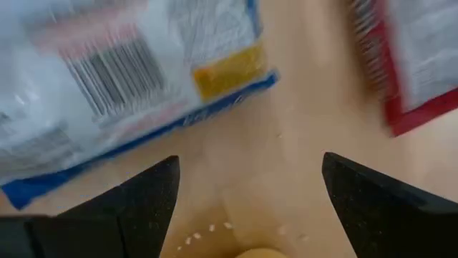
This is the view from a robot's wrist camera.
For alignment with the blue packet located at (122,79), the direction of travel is left.
